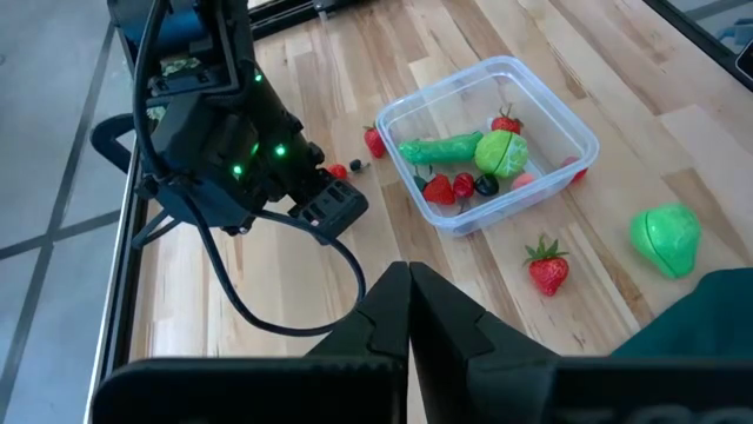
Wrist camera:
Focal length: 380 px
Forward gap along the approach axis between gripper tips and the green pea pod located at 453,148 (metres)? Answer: 0.332 metres
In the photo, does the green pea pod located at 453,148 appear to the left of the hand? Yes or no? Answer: No
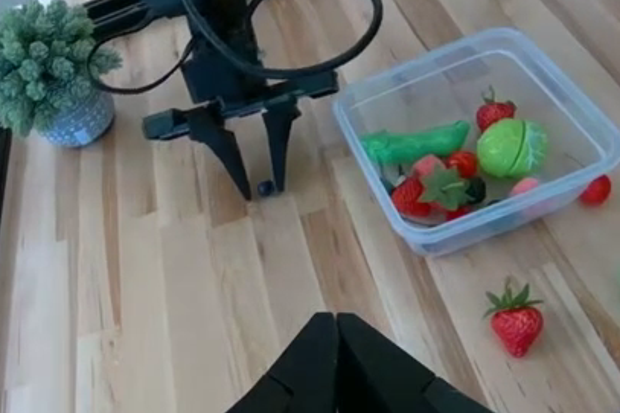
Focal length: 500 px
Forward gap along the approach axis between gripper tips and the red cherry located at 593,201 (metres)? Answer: 0.274 metres
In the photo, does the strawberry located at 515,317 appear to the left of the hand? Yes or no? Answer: No
